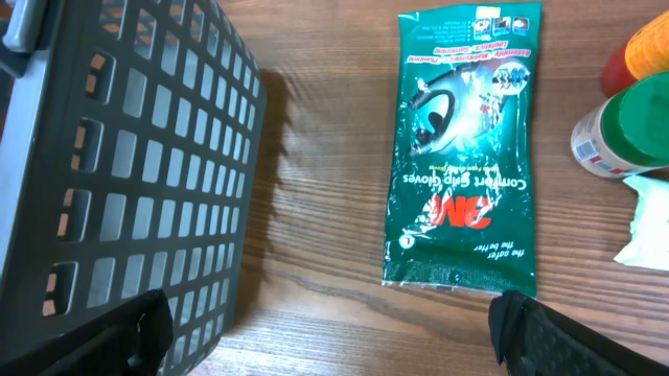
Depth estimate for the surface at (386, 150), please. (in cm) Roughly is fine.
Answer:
37 cm or so.
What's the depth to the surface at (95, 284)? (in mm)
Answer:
It's roughly 181 mm from the lens.
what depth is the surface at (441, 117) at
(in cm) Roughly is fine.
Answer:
The depth is 35 cm.
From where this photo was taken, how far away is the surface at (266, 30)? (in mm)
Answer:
About 429 mm from the camera.
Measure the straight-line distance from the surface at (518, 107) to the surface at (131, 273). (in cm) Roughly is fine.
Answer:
Looks like 35 cm.
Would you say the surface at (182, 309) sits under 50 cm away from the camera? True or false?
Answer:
True.
